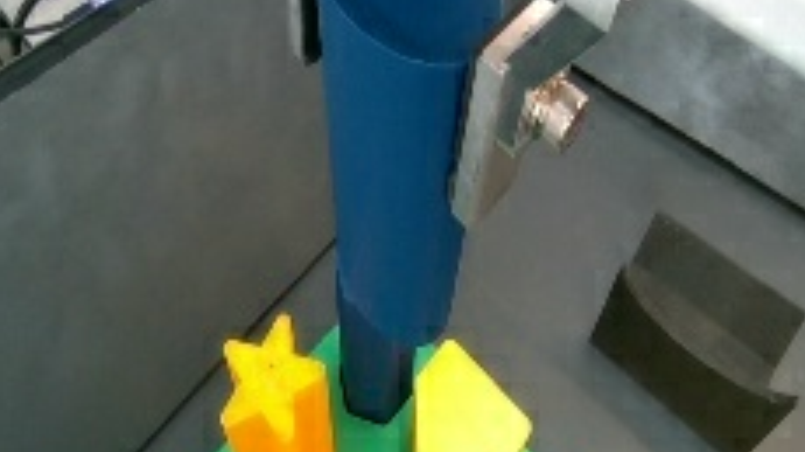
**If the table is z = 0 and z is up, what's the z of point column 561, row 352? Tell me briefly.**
Measured up from the table, point column 561, row 352 is at 0.0 cm.

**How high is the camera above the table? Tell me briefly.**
The lens's height over the table is 39.7 cm.

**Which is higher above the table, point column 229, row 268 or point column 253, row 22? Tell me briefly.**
The one that's higher is point column 253, row 22.

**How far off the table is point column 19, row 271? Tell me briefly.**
Point column 19, row 271 is 10.2 cm above the table.

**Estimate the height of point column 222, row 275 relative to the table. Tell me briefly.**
Point column 222, row 275 is 3.5 cm above the table.

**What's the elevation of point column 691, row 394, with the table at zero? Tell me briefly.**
Relative to the table, the height of point column 691, row 394 is 2.5 cm.

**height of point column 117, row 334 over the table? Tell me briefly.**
Point column 117, row 334 is 5.1 cm above the table.

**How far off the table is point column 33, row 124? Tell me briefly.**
Relative to the table, the height of point column 33, row 124 is 14.6 cm.

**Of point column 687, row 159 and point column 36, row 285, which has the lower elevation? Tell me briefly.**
The one that's lower is point column 687, row 159.

